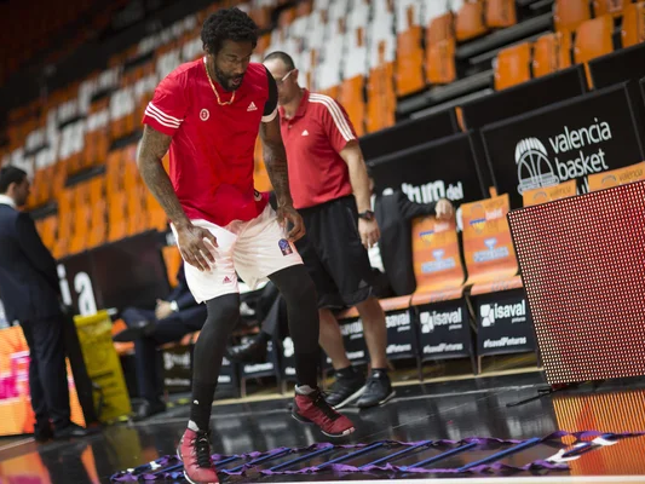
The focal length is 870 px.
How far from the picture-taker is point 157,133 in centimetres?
366

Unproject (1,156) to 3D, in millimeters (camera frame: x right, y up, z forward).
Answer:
(-7222, 1921, 19466)

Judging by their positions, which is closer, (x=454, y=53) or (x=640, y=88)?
(x=640, y=88)

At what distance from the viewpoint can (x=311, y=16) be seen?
13569 millimetres

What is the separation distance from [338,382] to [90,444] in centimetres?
197

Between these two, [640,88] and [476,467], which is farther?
[640,88]

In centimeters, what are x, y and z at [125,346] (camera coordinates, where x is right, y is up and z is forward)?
(-185, -98, 810)

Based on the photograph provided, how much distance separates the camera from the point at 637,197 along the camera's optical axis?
3.71 meters

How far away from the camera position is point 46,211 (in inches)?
654

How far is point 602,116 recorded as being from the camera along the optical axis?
526 centimetres

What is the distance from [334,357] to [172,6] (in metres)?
14.0

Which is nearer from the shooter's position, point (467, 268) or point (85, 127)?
point (467, 268)

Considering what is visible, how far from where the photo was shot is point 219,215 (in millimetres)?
3826

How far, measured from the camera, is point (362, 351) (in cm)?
610

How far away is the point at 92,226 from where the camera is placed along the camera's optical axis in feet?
47.9

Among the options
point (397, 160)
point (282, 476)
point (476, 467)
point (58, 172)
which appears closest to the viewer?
point (476, 467)

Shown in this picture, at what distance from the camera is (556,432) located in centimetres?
322

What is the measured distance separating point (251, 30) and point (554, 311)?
1.91m

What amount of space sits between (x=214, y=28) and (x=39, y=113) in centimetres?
1779

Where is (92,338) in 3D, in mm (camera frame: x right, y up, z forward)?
(-1926, -806, 7248)

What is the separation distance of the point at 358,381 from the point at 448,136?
7.19 ft

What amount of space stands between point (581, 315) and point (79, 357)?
4.41 metres

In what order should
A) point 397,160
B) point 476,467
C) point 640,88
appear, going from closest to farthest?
point 476,467 → point 640,88 → point 397,160
